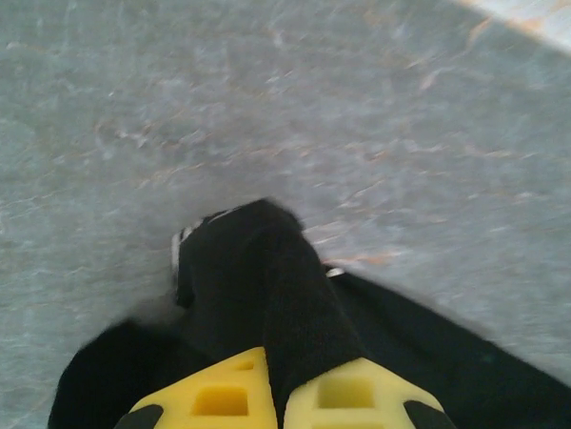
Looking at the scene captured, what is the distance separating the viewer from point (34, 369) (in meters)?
0.25

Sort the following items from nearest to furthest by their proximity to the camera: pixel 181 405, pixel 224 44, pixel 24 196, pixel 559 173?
1. pixel 181 405
2. pixel 24 196
3. pixel 224 44
4. pixel 559 173

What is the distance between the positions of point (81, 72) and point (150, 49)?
2.11 inches

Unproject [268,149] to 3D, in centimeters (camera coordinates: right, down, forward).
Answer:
(-1.3, -5.2, 29.8)

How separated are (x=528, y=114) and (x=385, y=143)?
0.500ft

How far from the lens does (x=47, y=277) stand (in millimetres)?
257

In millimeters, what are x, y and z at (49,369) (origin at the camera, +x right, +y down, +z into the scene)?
(-165, 108, 253)

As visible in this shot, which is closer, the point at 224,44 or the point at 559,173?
the point at 224,44

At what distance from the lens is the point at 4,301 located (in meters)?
0.25

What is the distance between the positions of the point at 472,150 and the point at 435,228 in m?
0.08

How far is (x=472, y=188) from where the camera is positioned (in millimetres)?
337

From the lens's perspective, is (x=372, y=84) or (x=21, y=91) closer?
(x=21, y=91)

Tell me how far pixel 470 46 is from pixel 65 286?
396 mm

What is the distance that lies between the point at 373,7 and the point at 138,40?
7.86 inches

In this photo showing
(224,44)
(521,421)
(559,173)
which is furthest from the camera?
(559,173)

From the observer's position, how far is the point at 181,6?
0.954 ft

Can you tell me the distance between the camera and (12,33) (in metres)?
0.26

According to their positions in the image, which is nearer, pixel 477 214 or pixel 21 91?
pixel 21 91

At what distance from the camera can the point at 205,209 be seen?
284 millimetres

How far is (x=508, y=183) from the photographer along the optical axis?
34.6 cm

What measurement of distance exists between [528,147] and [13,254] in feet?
1.44

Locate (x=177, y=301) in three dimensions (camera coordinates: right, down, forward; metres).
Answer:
(-0.080, 0.064, 0.274)

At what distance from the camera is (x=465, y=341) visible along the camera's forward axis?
1.052ft
